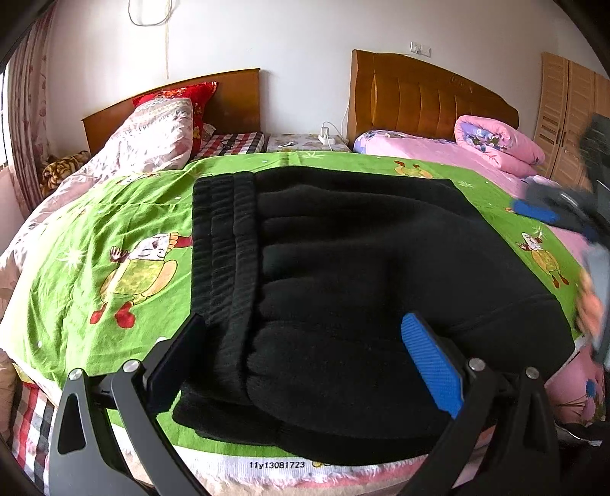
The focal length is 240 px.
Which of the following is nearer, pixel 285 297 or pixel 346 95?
pixel 285 297

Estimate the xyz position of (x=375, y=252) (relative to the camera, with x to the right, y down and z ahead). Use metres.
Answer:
(0.046, 0.000, 0.147)

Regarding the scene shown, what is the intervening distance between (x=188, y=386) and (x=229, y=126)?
1.613 meters

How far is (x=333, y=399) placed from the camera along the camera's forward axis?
0.242 ft

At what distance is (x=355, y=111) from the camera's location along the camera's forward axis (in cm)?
130.4

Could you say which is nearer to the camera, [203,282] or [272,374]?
[272,374]

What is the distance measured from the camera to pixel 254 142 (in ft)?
3.966

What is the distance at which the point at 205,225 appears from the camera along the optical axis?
14.4 cm

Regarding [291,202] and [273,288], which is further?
[291,202]

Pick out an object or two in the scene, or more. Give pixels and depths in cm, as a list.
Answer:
- ribbed waistband (225, 248): 13.3 cm
- green cartoon sheet (114, 229): 25.2 cm
- floral quilt (145, 141): 89.4 cm
- pants (343, 286): 12.1 cm

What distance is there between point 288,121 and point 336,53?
60.4 cm

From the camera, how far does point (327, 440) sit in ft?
0.227

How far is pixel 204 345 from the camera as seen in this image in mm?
92

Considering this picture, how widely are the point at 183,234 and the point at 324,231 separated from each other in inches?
7.32

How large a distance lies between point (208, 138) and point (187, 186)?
1.097 metres

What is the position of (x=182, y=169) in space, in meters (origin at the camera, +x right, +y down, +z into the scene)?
(-0.526, -0.354, 0.874)

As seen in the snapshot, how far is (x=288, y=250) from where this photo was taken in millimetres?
134

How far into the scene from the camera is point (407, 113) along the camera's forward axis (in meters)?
1.262
